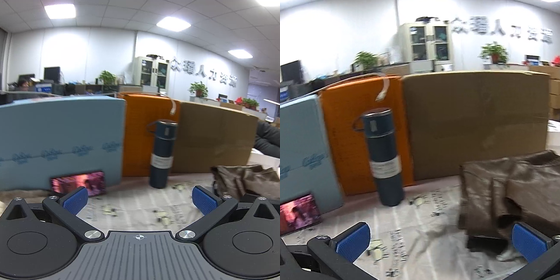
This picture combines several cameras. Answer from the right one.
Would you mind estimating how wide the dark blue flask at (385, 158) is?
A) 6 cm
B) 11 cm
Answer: A)
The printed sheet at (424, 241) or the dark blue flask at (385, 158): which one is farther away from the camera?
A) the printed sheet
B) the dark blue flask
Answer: B)
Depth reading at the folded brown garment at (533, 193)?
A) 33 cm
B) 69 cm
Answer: A)
